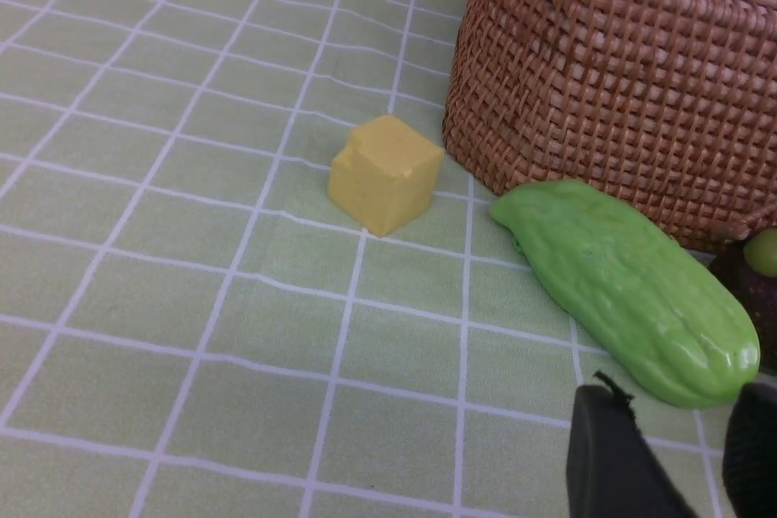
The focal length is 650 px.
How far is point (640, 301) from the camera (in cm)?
25.5
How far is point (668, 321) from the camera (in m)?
0.249
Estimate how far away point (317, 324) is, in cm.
25.5
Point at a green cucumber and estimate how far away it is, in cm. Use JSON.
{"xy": [629, 295], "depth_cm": 25.7}
